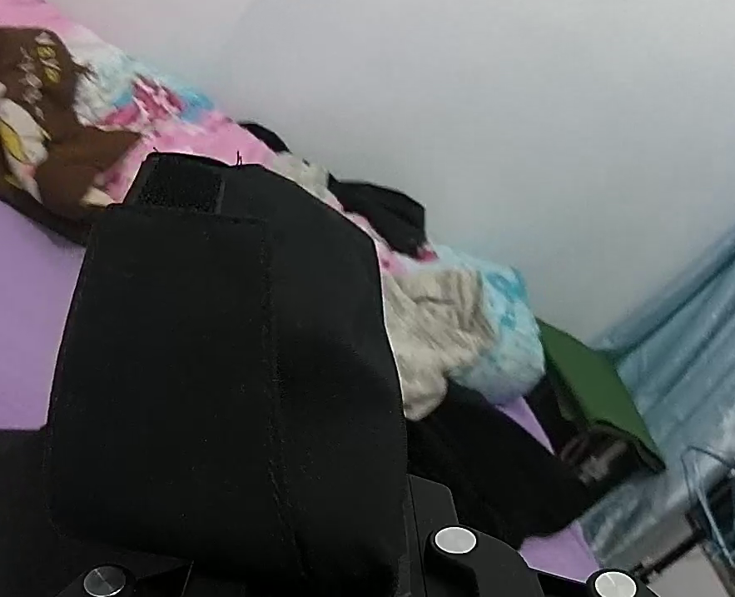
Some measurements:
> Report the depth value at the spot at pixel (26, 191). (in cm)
66.5 cm.
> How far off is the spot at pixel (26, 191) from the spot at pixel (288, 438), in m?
0.812 m.
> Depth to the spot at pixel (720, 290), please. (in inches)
51.0 in.
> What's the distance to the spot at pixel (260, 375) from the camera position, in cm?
7.1 cm.
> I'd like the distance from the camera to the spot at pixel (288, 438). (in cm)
7.1 cm.
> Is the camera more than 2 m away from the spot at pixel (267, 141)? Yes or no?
No.
